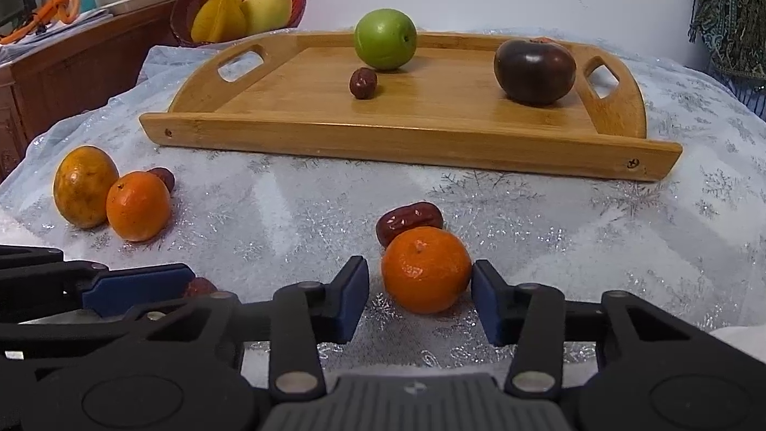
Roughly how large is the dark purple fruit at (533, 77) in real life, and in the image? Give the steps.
Real span ~ 5.1 cm
Edges: (530, 106), (537, 39)
Apparent span = sqrt((537 - 530)**2 + (106 - 39)**2) = 67 px
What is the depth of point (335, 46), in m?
0.473
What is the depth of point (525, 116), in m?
0.286
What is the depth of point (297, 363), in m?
0.063
